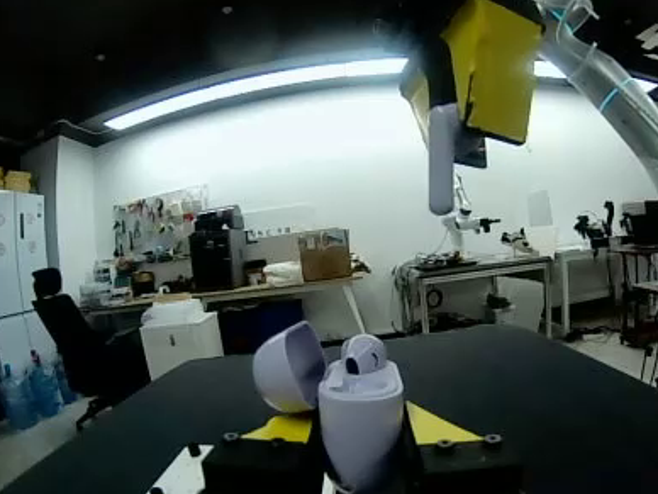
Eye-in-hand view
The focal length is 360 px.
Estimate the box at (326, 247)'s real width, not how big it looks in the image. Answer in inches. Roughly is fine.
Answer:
13 in
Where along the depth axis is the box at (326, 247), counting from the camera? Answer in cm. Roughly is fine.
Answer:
244 cm
